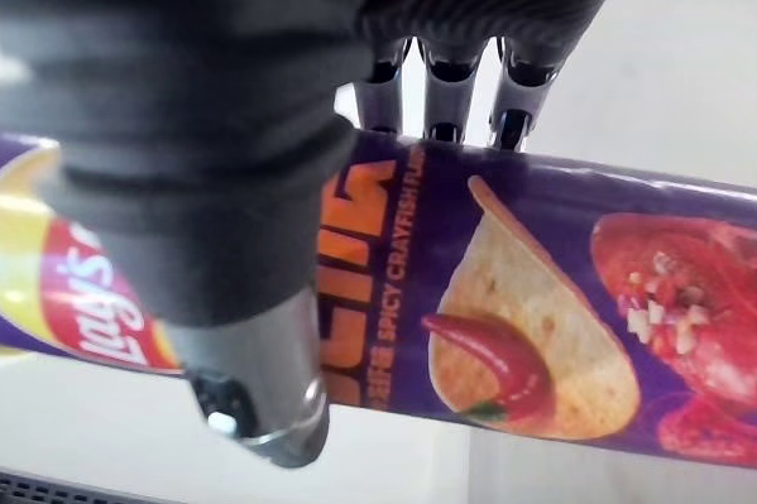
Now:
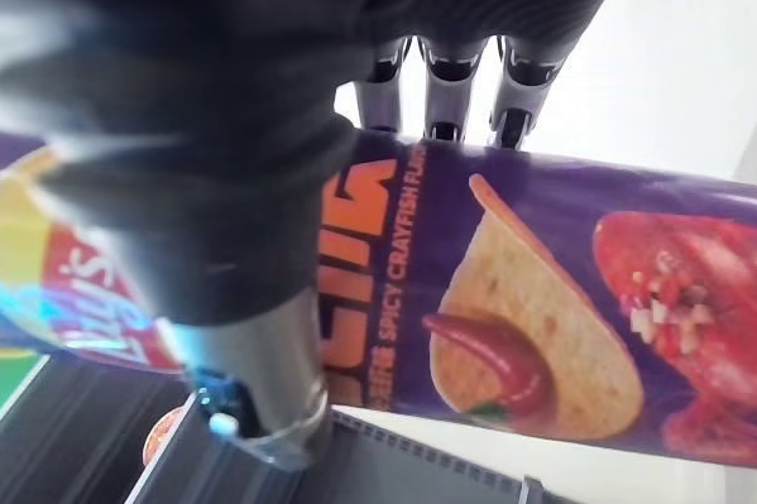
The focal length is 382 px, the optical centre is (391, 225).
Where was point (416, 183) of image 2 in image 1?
moved
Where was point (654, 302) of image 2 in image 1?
moved
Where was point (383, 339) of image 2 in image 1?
moved
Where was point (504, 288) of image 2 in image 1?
moved
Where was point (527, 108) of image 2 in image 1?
on the gripper
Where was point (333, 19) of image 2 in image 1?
on the gripper
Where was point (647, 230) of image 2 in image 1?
moved
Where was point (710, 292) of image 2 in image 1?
moved
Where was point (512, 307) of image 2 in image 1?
moved
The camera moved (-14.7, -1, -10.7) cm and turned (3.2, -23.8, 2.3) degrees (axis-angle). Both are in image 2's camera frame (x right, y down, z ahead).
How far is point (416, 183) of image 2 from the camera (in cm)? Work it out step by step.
In image 1: it moved, so can't triangulate
Depth ~ 9.1 cm
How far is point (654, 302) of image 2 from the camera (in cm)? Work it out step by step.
In image 1: it moved, so can't triangulate
Depth ~ 8.4 cm
